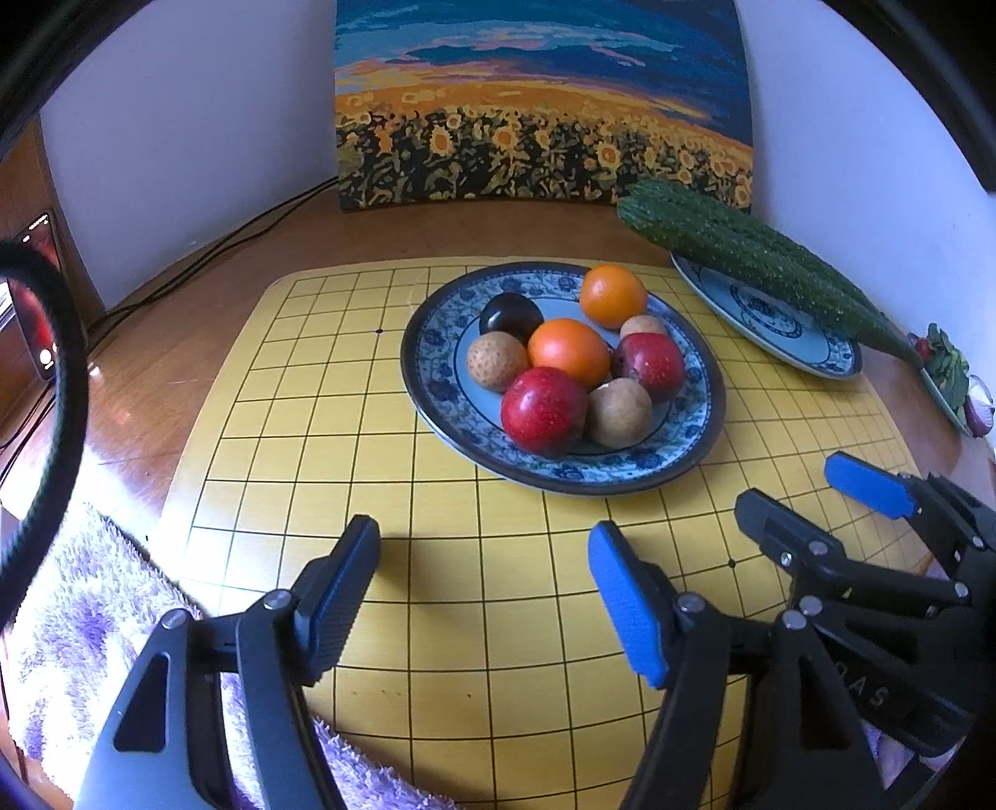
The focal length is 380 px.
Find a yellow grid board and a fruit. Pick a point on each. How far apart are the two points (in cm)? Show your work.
Yellow grid board: pixel (482, 673), depth ≈ 9.6 cm
Fruit: pixel (544, 406), depth ≈ 11.9 cm
Gap in the image plane ≈ 8.2 cm
Depth gap = 11.9 - 9.6 = 2.3 cm
Distance = √(gap in the image plane² + depth gap²) = √(8.2² + 2.3²) = 8.5 cm
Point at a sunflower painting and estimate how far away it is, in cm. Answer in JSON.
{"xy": [548, 100], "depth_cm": 27.1}
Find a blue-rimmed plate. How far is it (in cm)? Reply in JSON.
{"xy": [461, 412], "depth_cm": 14.8}
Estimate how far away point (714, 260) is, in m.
0.20
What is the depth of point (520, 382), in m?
0.12
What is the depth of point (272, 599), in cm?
6.9
